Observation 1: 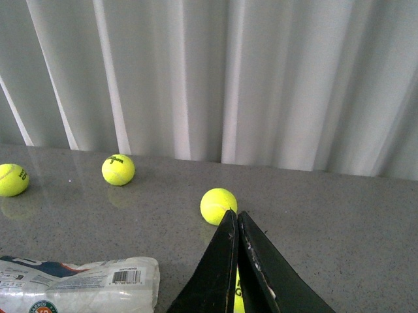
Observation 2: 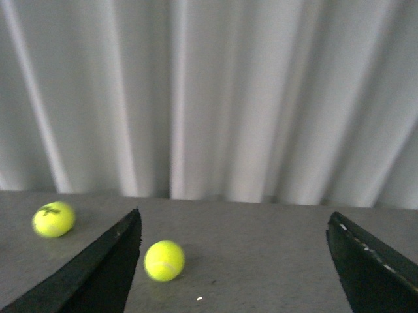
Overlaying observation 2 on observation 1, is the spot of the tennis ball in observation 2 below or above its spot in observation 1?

below

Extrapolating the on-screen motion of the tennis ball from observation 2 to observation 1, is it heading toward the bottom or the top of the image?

the top

